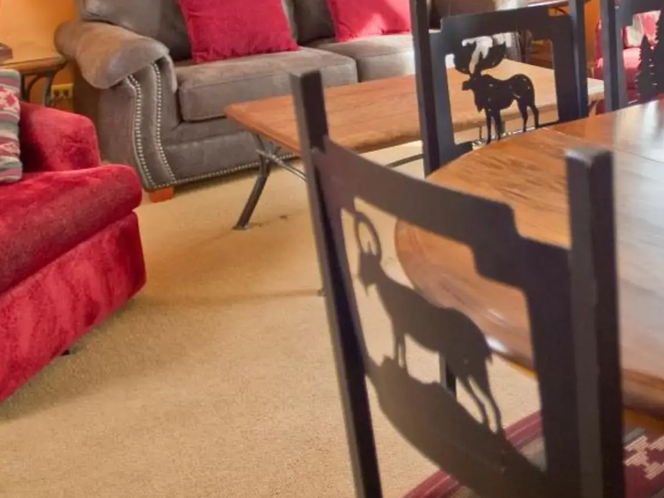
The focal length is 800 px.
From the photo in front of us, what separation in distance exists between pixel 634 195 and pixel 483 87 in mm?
554

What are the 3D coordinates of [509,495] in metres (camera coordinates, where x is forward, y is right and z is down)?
(0.82, 0.18, 0.24)

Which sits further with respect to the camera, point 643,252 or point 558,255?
point 643,252

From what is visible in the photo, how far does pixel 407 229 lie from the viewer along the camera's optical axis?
106cm

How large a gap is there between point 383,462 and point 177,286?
1186 millimetres

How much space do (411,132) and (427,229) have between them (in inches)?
67.9

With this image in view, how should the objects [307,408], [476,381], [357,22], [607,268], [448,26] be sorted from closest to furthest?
1. [607,268]
2. [476,381]
3. [448,26]
4. [307,408]
5. [357,22]

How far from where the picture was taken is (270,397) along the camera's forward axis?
7.27 ft

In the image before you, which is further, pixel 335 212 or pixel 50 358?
pixel 50 358

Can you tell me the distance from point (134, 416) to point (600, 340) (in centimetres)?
179

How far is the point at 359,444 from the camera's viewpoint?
1.04 m

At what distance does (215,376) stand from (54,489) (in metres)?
0.46

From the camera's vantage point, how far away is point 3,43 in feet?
13.1

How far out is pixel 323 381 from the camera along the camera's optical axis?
224 cm

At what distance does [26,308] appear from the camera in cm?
231

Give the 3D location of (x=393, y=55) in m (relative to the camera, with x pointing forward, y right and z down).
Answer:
(3.85, 0.30, -0.95)

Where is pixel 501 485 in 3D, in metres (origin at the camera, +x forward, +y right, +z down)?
(0.83, 0.18, 0.23)

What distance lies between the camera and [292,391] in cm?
223

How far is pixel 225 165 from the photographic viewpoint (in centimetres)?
368

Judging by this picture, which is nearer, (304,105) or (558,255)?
(558,255)

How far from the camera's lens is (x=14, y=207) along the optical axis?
2.39 meters

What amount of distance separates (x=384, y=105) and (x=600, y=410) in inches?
87.5

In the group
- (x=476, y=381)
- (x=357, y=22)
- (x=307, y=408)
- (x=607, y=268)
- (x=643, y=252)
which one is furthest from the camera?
(x=357, y=22)
